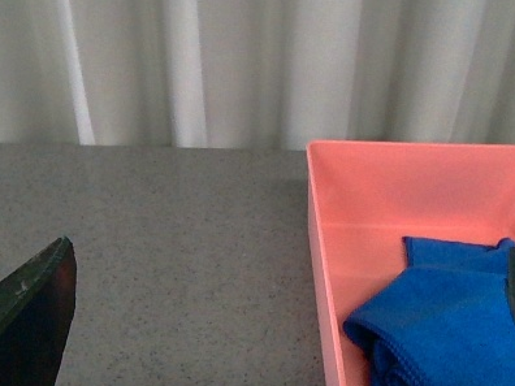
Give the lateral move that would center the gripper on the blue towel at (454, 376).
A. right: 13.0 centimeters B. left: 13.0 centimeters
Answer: A. right: 13.0 centimeters
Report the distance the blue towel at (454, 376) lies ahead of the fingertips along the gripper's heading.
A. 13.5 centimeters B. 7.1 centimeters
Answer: A. 13.5 centimeters
